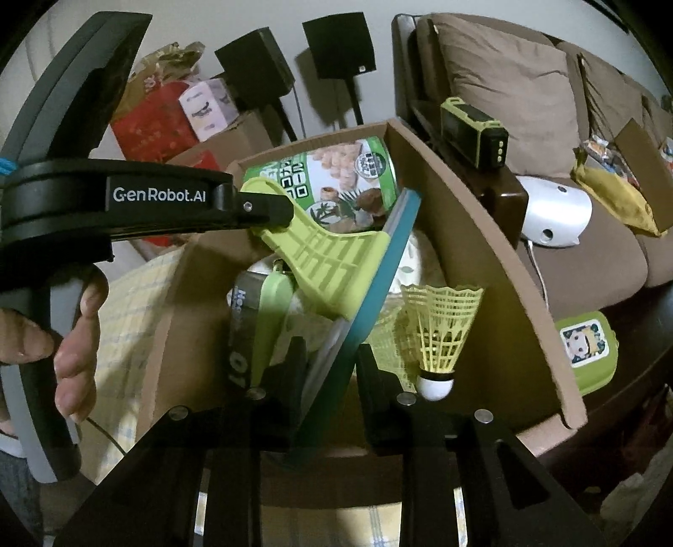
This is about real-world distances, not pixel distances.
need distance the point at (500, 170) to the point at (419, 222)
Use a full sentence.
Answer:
The point at (500, 170) and the point at (419, 222) sit about 22.9 cm from each other.
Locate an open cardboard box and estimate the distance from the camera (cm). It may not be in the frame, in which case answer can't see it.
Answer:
(496, 269), 12.5 cm
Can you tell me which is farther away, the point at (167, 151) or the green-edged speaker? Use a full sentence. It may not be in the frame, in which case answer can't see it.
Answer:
Given the point at (167, 151) and the green-edged speaker, the farther one from the lens is the point at (167, 151).
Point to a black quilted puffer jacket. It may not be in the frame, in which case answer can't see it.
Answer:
can't see it
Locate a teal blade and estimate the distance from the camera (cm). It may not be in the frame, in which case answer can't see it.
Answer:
(384, 272), 15.9 cm
